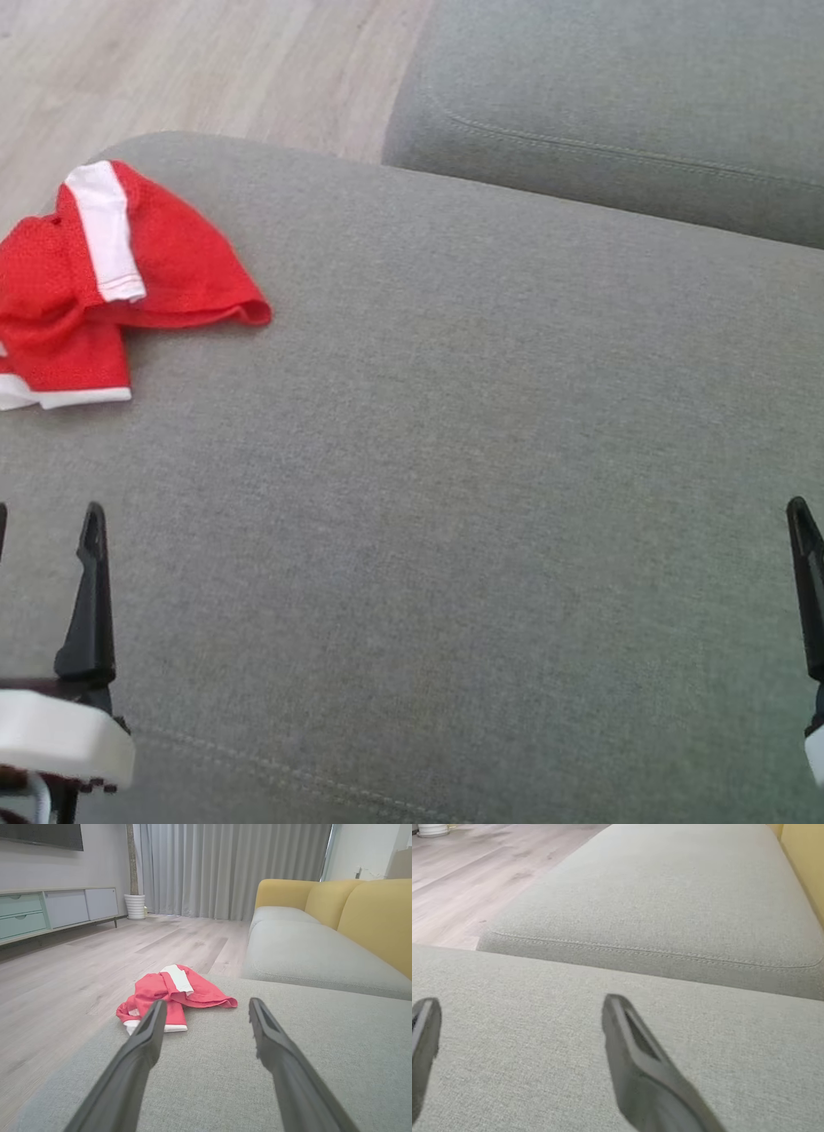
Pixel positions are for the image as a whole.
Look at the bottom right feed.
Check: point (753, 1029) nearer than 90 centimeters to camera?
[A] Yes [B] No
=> A
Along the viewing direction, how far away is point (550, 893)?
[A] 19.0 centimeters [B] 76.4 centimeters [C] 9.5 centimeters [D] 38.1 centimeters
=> B
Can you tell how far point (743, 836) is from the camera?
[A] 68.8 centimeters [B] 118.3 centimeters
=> B
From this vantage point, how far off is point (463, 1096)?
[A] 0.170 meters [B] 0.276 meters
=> B
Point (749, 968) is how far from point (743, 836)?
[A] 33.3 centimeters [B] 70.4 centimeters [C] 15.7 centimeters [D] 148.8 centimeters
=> B
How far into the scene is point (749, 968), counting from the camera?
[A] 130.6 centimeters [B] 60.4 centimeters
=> B
